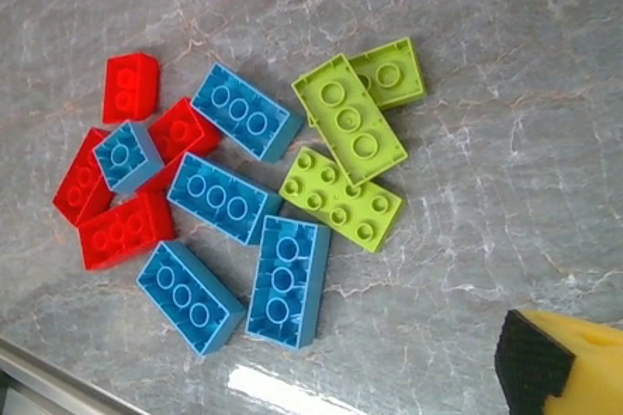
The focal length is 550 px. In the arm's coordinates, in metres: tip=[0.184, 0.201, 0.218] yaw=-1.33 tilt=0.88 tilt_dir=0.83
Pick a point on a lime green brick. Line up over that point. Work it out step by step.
Lime green brick: at (360, 213)
Spot straight below the gripper: (475, 288)
Error right in the picture ~ -0.051 m
Error up in the picture ~ 0.037 m
Picture right, in the arm's axes = (cos(yaw), sin(yaw)) = (cos(-1.33), sin(-1.33)) = (0.238, -0.971)
Picture up, in the arm's axes = (-sin(yaw), cos(yaw)) = (0.971, 0.238)
Move = error right * picture right + error up * picture up = -0.051 * (0.238, -0.971) + 0.037 * (0.971, 0.238) = (0.024, 0.058) m
New position = tip + move = (0.184, 0.201) + (0.024, 0.058) = (0.208, 0.259) m
Distance to move = sqrt(0.024**2 + 0.058**2) = 0.063 m
Already lined up (within 0.02 m)? 0.063 >= 0.02, so no
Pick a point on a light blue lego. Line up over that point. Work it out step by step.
Light blue lego: at (286, 301)
Spot straight below the gripper: (475, 288)
Error right in the picture ~ -0.088 m
Error up in the picture ~ -0.007 m
Picture right, in the arm's axes = (cos(yaw), sin(yaw)) = (cos(-1.33), sin(-1.33)) = (0.238, -0.971)
Picture up, in the arm's axes = (-sin(yaw), cos(yaw)) = (0.971, 0.238)
Move = error right * picture right + error up * picture up = -0.088 * (0.238, -0.971) + (-0.007) * (0.971, 0.238) = (-0.028, 0.084) m
New position = tip + move = (0.184, 0.201) + (-0.028, 0.084) = (0.156, 0.285) m
Distance to move = sqrt((-0.028)**2 + 0.084**2) = 0.089 m
Already lined up (within 0.02 m)? 0.089 >= 0.02, so no
